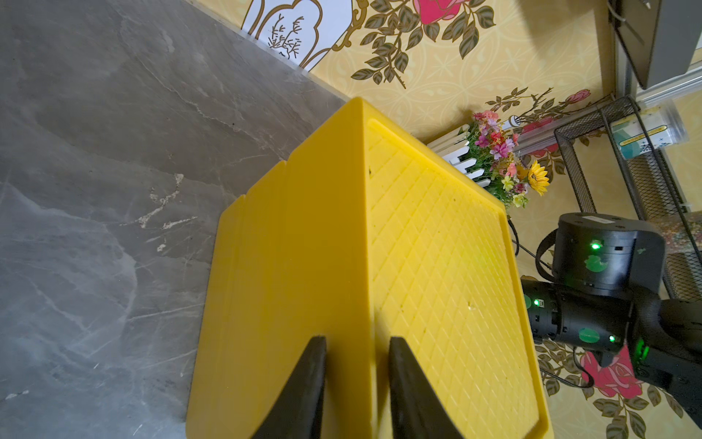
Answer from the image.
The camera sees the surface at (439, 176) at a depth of 6.3 inches.
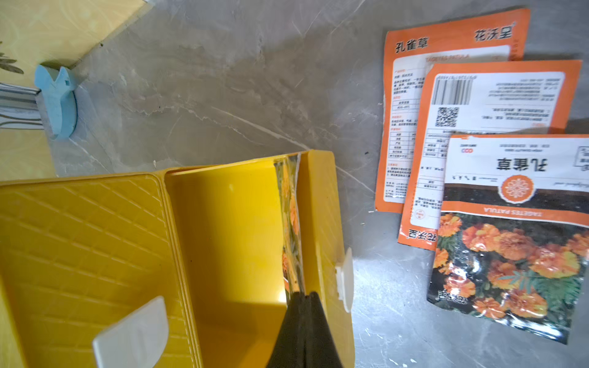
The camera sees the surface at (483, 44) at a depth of 7.4 inches.
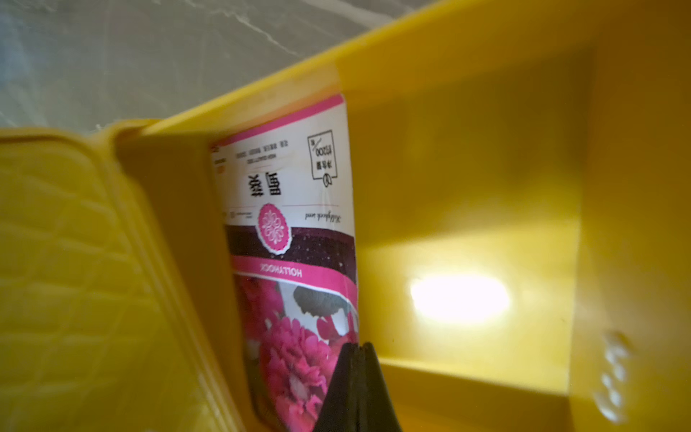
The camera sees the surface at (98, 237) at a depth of 2.8 inches.
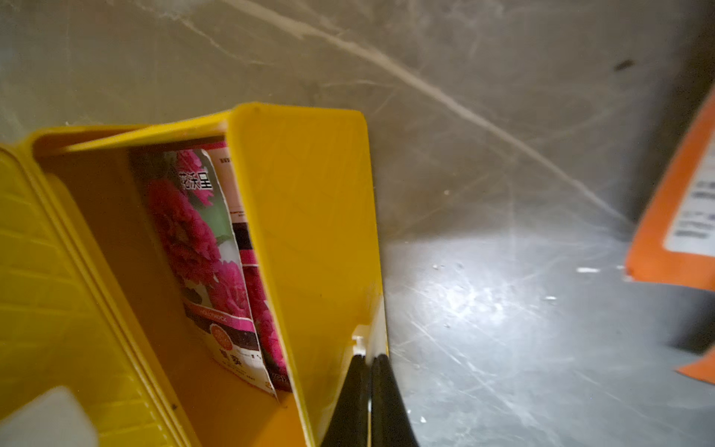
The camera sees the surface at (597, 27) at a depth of 2.9 inches.
